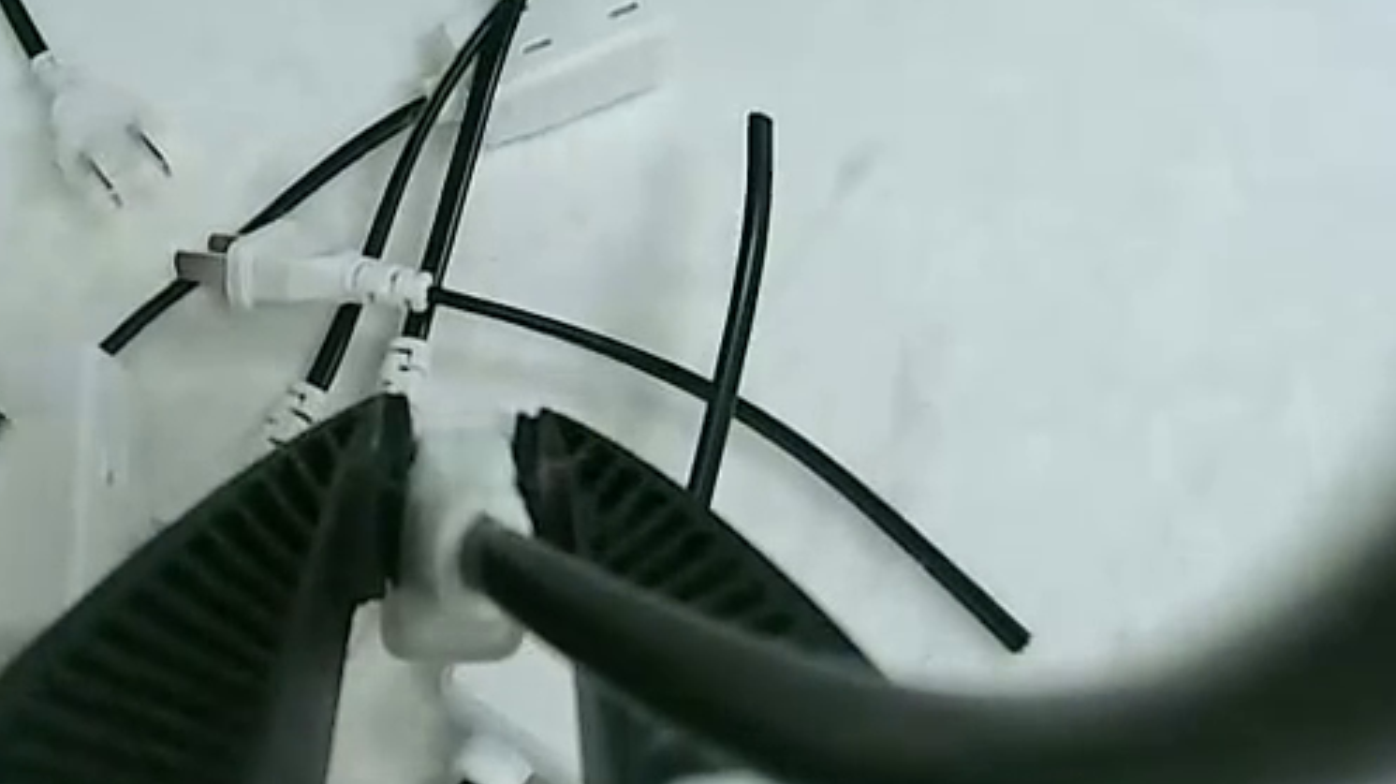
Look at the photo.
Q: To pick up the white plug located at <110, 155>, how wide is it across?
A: ~0.7 inches
